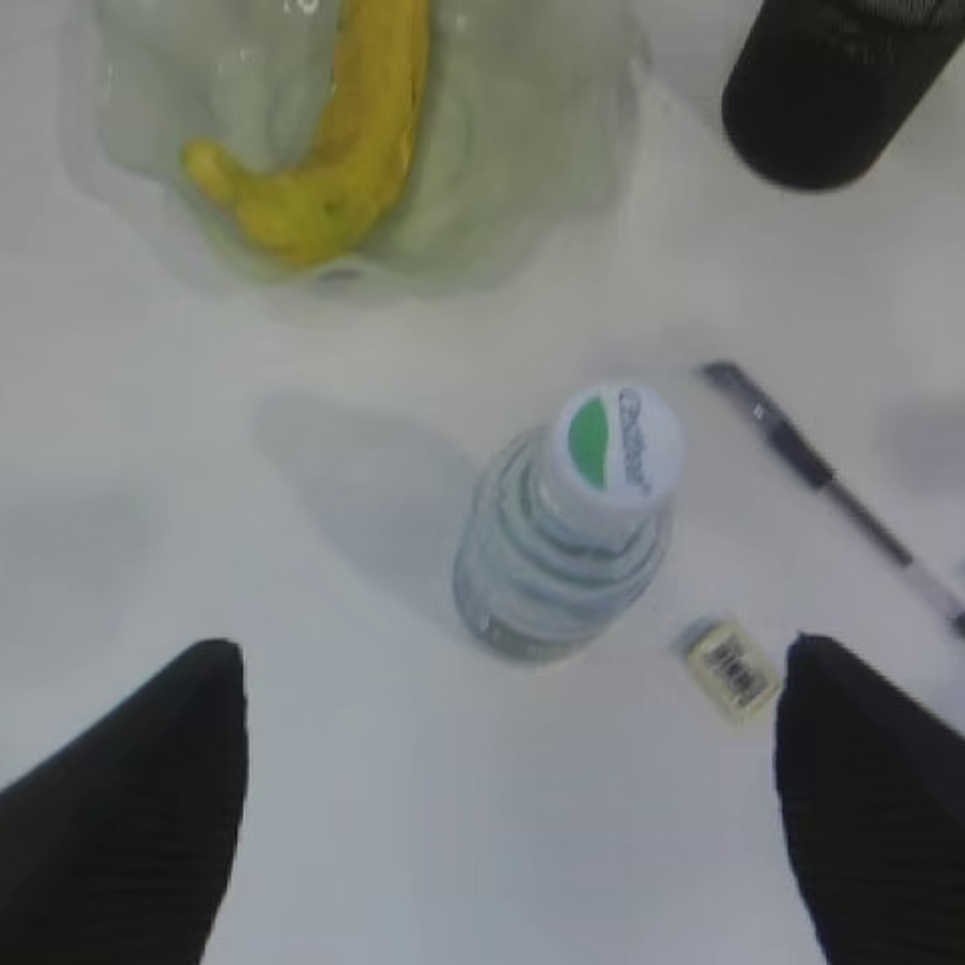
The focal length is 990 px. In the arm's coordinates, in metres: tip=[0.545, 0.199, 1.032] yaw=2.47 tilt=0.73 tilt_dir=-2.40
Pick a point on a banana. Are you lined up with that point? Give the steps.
Banana: pixel (308, 212)
Where the gripper would land if lowered straight down: (402, 779)
Gap right in the image: about -0.045 m
Gap up in the image: about 0.190 m
Image right, in the arm's axes = (cos(yaw), sin(yaw)) = (cos(2.47), sin(2.47)) = (-0.783, 0.622)
Image up, in the arm's axes = (-sin(yaw), cos(yaw)) = (-0.622, -0.783)
Move = gap right * image right + gap up * image up = -0.045 * (-0.783, 0.622) + 0.190 * (-0.622, -0.783) = (-0.083, -0.177) m
New position = tip + move = (0.545, 0.199) + (-0.083, -0.177) = (0.462, 0.022) m
Length of the move = sqrt((-0.083)^2 + (-0.177)^2) = 0.195 m
Lined up (within 0.02 m)? 0.195 >= 0.02, so no
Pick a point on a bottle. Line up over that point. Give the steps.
Bottle: pixel (563, 547)
Where the gripper would land if lowered straight down: (402, 779)
Gap right in the image: about 0.031 m
Gap up in the image: about 0.051 m
Image right, in the arm's axes = (cos(yaw), sin(yaw)) = (cos(2.47), sin(2.47)) = (-0.783, 0.622)
Image up, in the arm's axes = (-sin(yaw), cos(yaw)) = (-0.622, -0.783)
Move = gap right * image right + gap up * image up = 0.031 * (-0.783, 0.622) + 0.051 * (-0.622, -0.783) = (-0.056, -0.021) m
New position = tip + move = (0.545, 0.199) + (-0.056, -0.021) = (0.489, 0.178) m
Length of the move = sqrt((-0.056)^2 + (-0.021)^2) = 0.060 m
Lined up already (within 0.02 m)? 0.060 >= 0.02, so no
